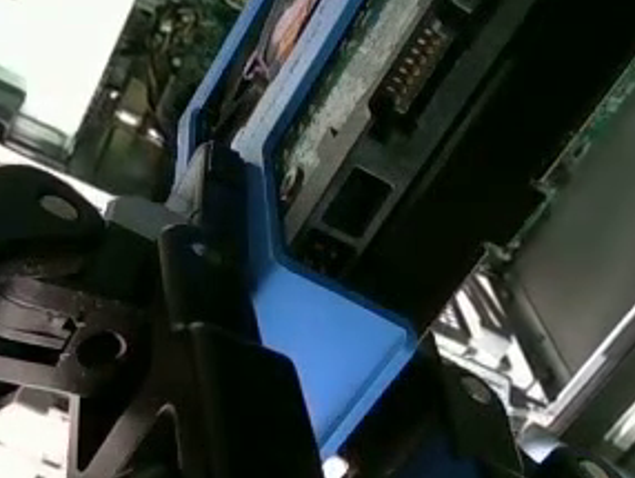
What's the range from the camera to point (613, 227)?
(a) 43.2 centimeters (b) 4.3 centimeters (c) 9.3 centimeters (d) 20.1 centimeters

a

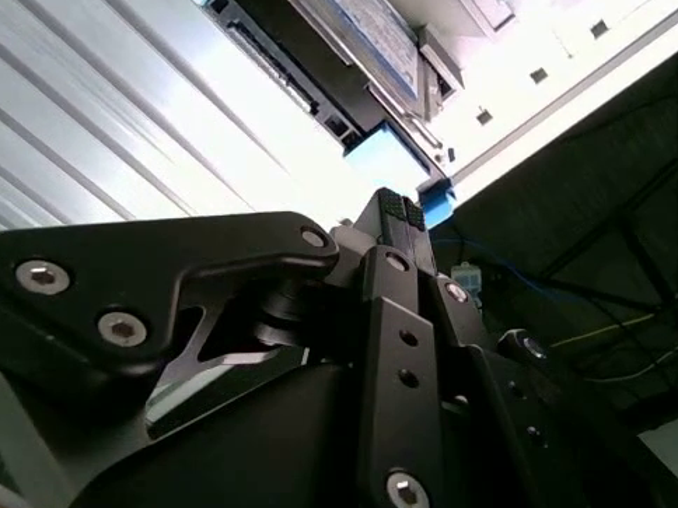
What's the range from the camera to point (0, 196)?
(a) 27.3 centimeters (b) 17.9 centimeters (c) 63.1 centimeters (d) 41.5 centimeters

d

